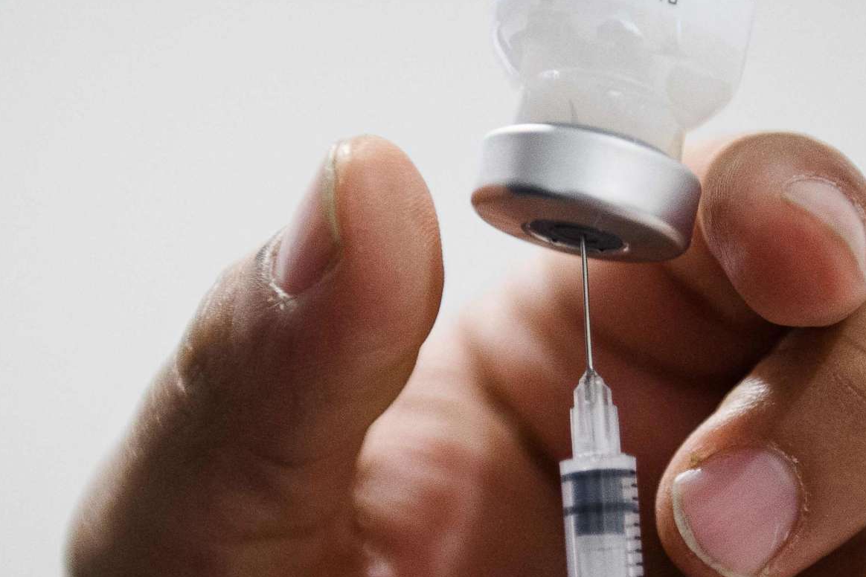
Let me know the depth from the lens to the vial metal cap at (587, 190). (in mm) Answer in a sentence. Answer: Relative to the camera, the vial metal cap at (587, 190) sits at a depth of 114mm.
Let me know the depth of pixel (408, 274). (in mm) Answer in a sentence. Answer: Relative to the camera, pixel (408, 274) sits at a depth of 115mm.
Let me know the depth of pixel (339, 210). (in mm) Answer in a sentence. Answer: Relative to the camera, pixel (339, 210) sits at a depth of 111mm.
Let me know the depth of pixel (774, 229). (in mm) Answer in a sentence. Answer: Relative to the camera, pixel (774, 229) sits at a depth of 126mm.
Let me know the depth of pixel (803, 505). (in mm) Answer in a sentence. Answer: Relative to the camera, pixel (803, 505) sits at a depth of 130mm.
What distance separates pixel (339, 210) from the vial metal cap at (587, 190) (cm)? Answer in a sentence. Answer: Between pixel (339, 210) and the vial metal cap at (587, 190), the distance is 2.1cm.
